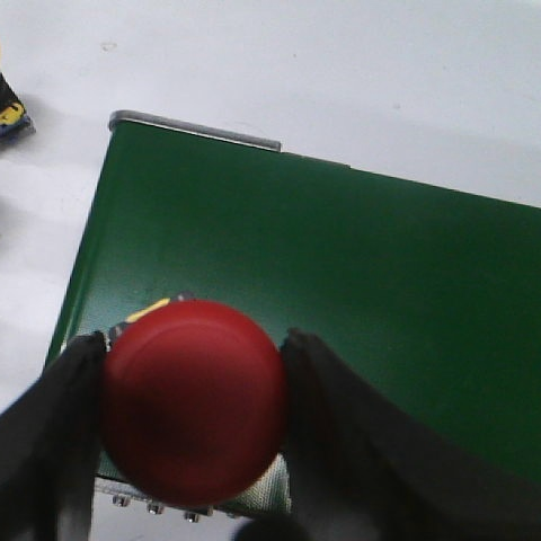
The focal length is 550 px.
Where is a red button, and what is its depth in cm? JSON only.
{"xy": [196, 401], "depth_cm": 10.7}
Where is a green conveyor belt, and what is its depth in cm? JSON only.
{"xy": [336, 282], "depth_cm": 24.0}
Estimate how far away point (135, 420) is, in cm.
10.6
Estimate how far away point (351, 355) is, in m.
0.23
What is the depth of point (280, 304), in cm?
23.6
